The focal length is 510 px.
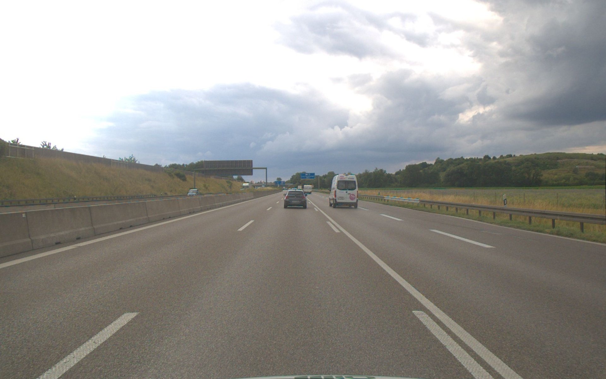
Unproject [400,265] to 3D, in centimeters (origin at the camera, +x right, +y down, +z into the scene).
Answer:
(194, 158, 1068)

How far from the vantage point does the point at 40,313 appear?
21.3 ft

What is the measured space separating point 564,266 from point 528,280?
2.89m

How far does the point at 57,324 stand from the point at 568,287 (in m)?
7.73

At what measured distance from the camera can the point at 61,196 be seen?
6734 centimetres

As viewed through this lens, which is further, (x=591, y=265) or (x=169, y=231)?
(x=169, y=231)

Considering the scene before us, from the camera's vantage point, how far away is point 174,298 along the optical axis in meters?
7.48

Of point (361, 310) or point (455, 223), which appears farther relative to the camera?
point (455, 223)

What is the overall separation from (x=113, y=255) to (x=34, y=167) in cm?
6765

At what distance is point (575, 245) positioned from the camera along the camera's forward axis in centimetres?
1496

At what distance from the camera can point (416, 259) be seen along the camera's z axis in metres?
11.8

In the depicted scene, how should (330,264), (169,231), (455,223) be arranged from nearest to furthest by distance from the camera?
(330,264)
(169,231)
(455,223)

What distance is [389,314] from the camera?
6.49m

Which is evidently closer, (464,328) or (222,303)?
(464,328)

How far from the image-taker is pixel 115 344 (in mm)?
5217

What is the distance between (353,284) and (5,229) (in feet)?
26.0

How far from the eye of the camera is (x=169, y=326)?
19.3 ft

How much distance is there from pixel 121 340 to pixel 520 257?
984cm

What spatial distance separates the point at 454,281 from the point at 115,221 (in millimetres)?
13127

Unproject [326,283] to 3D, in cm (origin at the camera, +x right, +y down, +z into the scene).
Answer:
(31, 155, 852)

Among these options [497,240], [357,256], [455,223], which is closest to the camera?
[357,256]

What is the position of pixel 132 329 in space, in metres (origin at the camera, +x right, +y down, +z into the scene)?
(-1.98, 1.54, 5.76)

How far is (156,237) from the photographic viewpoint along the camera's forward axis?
16483 millimetres
